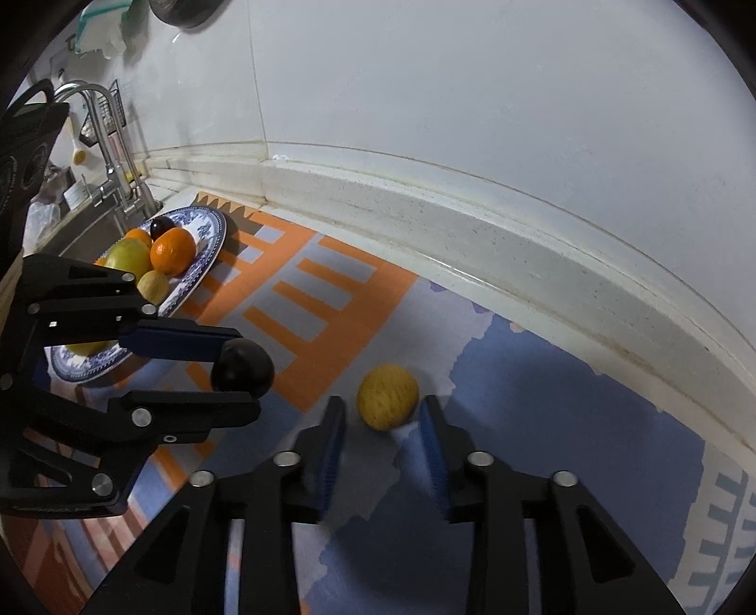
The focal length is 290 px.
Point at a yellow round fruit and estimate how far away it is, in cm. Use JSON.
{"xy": [388, 396], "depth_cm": 11.3}
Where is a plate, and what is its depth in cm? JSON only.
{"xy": [210, 258], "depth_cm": 18.4}
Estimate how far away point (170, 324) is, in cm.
10.2
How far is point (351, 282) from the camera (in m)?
0.179
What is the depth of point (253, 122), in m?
0.214
